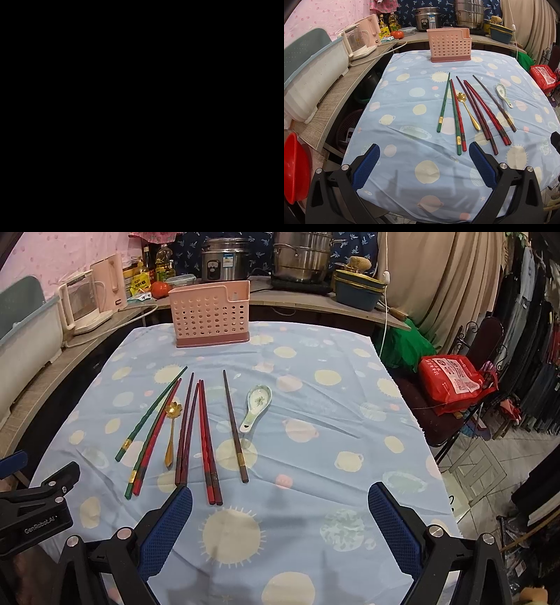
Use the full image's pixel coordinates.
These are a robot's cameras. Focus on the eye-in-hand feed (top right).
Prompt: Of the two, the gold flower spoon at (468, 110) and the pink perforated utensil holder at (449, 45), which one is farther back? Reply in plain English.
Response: Checking the gold flower spoon at (468, 110) against the pink perforated utensil holder at (449, 45), the farther from the camera turns out to be the pink perforated utensil holder.

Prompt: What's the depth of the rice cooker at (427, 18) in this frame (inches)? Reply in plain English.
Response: The distance from the camera to the rice cooker at (427, 18) is 28.1 inches.

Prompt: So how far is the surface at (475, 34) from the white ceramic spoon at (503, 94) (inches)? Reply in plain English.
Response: Measured in 3D, the distance from the surface at (475, 34) to the white ceramic spoon at (503, 94) is 30.9 inches.

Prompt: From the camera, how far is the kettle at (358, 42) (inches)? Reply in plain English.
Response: The z-distance from the camera to the kettle at (358, 42) is 18.3 inches.

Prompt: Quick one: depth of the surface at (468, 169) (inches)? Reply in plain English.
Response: The distance between the lens and the surface at (468, 169) is 6.8 inches.

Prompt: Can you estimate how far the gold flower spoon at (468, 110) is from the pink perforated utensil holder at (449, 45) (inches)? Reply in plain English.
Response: A string stretched from the pink perforated utensil holder at (449, 45) to the gold flower spoon at (468, 110) would measure 11.6 inches.

